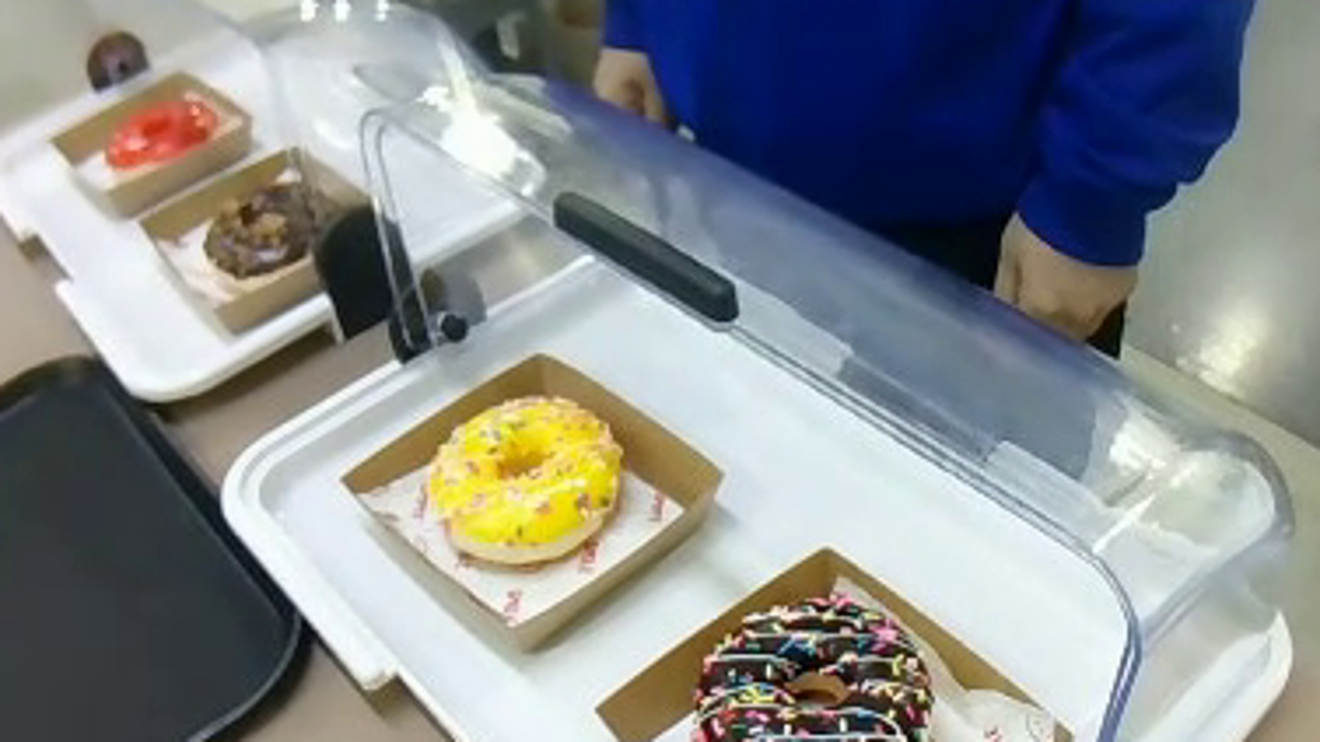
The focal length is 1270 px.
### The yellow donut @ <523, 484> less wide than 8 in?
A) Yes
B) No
A

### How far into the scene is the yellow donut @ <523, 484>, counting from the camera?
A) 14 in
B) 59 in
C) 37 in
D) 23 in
D

